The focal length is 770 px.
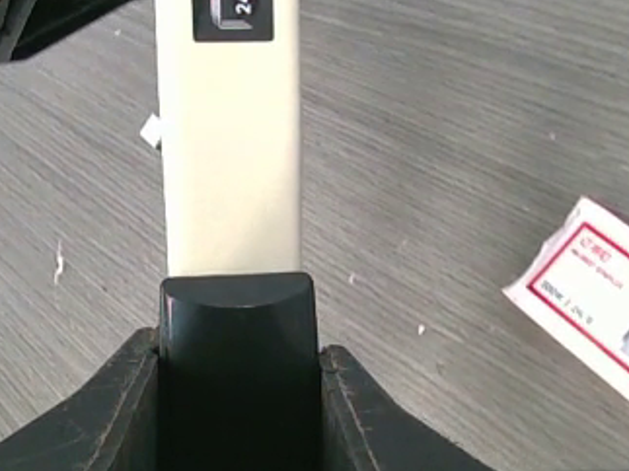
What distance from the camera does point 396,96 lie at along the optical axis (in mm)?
298

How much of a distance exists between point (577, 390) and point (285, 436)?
0.141 metres

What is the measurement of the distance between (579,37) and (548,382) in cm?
11.6

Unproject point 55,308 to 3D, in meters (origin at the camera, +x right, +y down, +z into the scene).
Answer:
(-0.129, 0.036, 0.368)

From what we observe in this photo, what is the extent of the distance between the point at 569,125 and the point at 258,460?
18.0cm

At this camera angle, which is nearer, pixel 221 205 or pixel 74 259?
pixel 221 205

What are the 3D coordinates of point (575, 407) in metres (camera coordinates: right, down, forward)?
(0.078, 0.052, 0.234)

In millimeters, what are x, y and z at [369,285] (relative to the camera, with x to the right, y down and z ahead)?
(19, 18, 282)

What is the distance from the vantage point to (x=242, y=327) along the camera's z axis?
121 mm

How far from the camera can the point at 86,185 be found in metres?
0.381

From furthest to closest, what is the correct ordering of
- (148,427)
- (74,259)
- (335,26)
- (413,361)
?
(74,259) → (335,26) → (413,361) → (148,427)

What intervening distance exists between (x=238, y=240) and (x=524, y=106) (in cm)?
17.3

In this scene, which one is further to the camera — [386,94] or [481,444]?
[386,94]

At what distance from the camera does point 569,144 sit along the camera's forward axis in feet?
0.845

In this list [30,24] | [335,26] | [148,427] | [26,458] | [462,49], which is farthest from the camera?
[335,26]

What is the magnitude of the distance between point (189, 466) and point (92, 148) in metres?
0.290

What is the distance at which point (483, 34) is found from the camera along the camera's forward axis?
0.936 feet

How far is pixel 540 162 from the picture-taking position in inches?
10.28

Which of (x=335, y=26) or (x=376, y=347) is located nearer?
(x=376, y=347)

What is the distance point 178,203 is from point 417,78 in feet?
0.624

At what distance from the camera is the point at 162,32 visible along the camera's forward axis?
0.400ft

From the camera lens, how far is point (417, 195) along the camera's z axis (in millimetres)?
282

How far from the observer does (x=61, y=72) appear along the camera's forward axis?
41.7 cm
